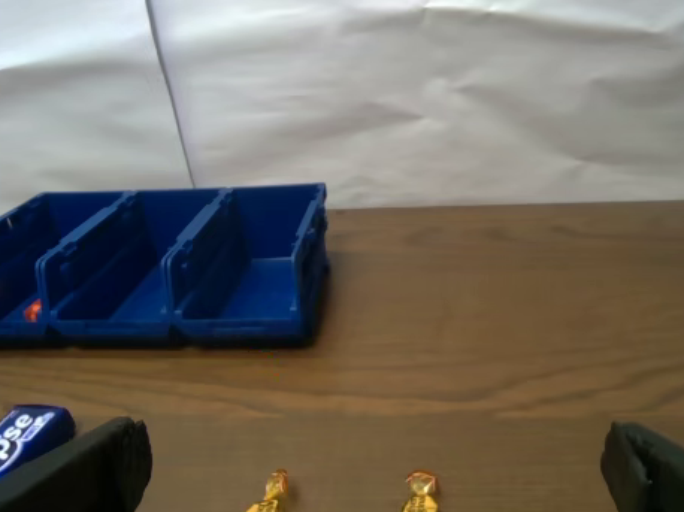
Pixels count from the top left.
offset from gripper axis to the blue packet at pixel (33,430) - left by 21.2 cm and down by 14.8 cm
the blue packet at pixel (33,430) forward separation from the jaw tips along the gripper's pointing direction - 13.5 cm
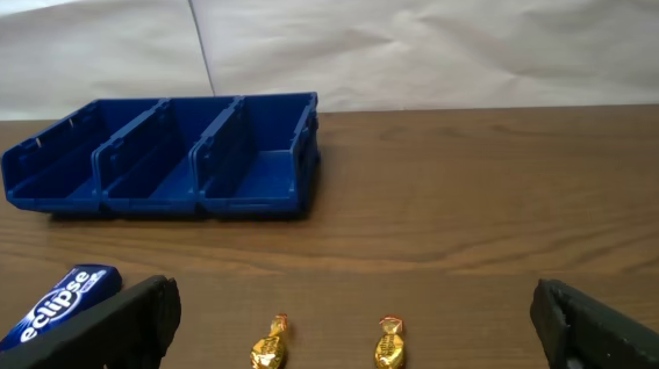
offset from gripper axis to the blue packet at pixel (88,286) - left by 21.2 cm and down by 14.7 cm
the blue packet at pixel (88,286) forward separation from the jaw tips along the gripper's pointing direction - 13.4 cm
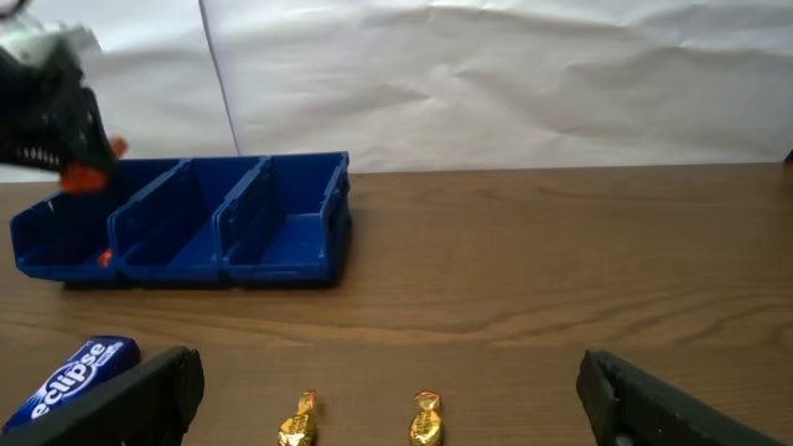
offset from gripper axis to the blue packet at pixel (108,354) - left by 21.2 cm and down by 14.8 cm
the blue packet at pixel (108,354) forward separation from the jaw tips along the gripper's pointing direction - 13.7 cm
